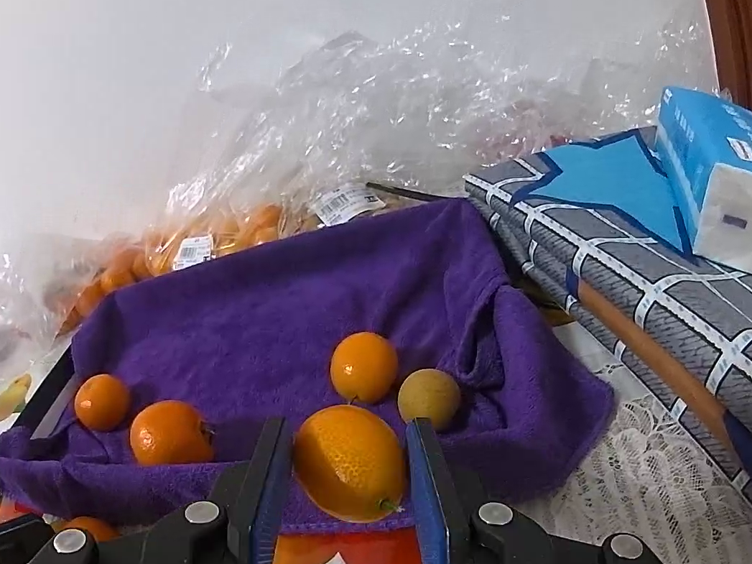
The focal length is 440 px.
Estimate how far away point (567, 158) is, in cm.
26.8
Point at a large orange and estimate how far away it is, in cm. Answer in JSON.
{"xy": [346, 455], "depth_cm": 10.9}
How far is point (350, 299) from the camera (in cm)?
29.3
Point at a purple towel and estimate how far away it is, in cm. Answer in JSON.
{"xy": [238, 335], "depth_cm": 30.7}
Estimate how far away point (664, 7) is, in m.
0.307
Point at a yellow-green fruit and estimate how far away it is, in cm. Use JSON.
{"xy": [430, 393], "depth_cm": 17.7}
